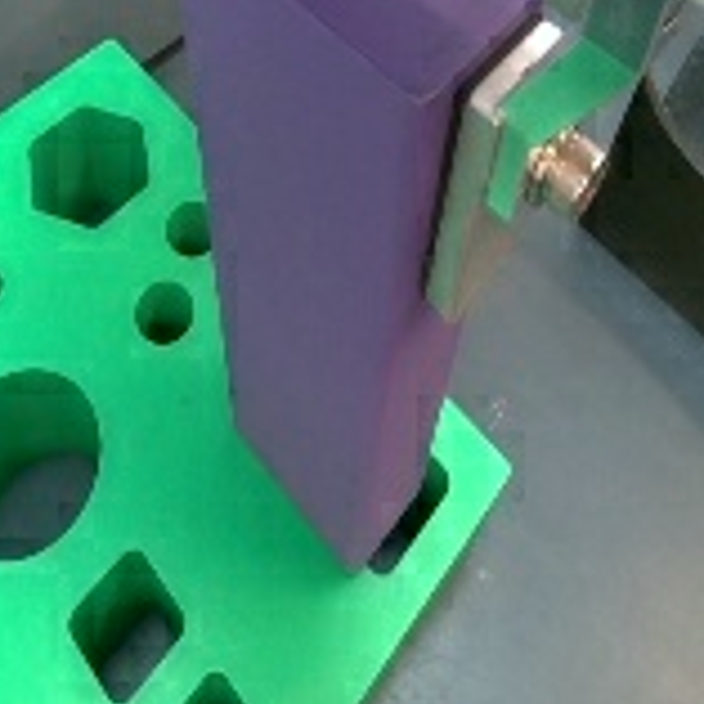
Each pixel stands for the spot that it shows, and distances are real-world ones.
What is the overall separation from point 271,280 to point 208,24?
0.161 feet

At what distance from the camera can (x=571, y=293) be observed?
13.75 inches

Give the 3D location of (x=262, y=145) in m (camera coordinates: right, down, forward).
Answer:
(-0.018, -0.031, 0.137)

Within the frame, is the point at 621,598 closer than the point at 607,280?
Yes

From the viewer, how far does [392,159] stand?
110mm

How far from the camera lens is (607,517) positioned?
30.3cm

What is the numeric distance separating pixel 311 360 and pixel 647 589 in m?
0.19

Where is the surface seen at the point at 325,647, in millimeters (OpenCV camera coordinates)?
(-9, 67, 218)

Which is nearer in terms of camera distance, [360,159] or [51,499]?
[360,159]

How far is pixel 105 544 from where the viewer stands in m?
0.22

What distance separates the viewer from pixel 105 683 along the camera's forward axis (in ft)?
0.82

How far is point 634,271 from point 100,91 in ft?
0.87

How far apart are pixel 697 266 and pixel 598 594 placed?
12.6 cm

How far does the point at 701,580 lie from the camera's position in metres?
0.30

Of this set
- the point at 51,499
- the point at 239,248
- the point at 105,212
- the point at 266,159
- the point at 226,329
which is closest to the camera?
the point at 266,159

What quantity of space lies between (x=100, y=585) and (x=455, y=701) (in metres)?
0.13

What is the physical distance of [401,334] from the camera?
0.14 metres

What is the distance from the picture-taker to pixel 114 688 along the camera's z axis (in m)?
0.25

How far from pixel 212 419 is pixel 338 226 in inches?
4.93

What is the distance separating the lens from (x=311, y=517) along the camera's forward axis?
0.22m

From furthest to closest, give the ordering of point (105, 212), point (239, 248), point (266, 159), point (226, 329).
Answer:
point (105, 212), point (226, 329), point (239, 248), point (266, 159)

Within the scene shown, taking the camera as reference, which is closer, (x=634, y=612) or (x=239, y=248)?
(x=239, y=248)

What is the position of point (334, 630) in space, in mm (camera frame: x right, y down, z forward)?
(-6, 64, 220)
